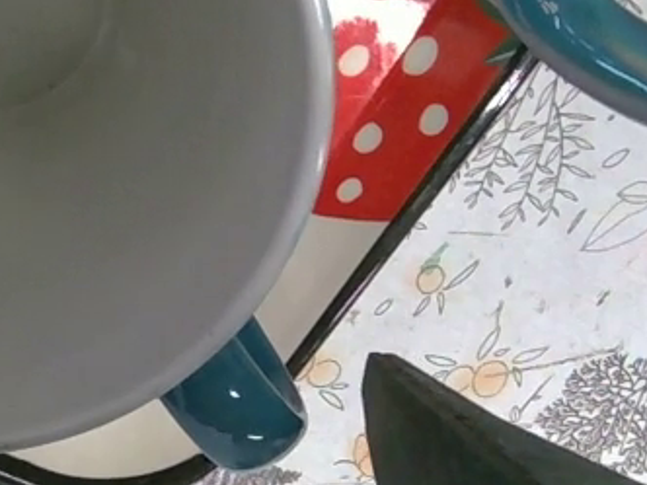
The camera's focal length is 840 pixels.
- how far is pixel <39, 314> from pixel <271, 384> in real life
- That's roughly 4.2 cm.
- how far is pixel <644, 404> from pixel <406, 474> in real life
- That's roughly 17.7 cm.
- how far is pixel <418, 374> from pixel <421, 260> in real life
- That's roughly 10.3 cm.
